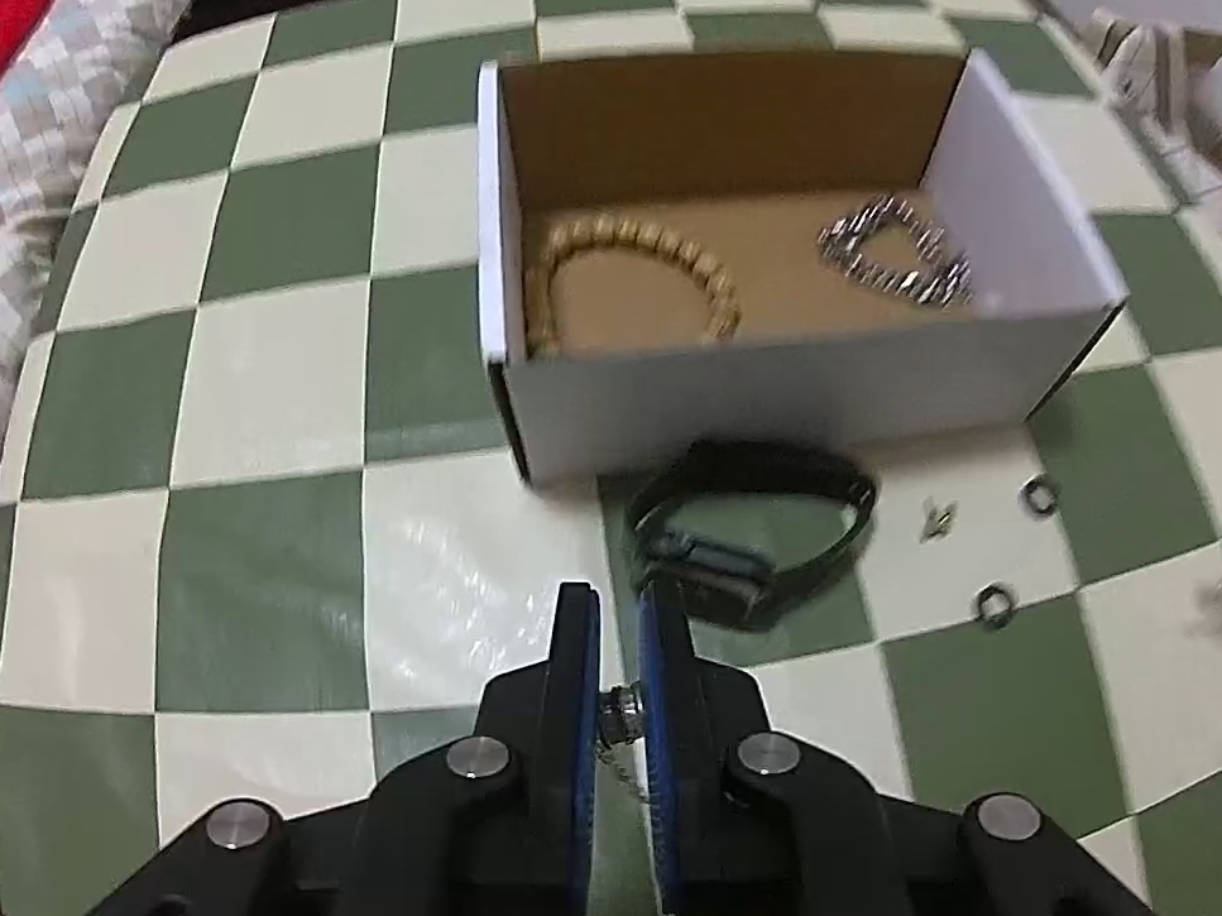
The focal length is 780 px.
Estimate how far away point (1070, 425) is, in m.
0.248
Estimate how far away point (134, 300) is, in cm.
28.2
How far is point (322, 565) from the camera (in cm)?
22.7
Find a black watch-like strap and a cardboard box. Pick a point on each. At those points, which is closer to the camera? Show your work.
Black watch-like strap: pixel (729, 583), depth ≈ 19.7 cm
Cardboard box: pixel (743, 149), depth ≈ 28.0 cm
Comparison: 19.7 < 28.0
Closer to the camera: black watch-like strap
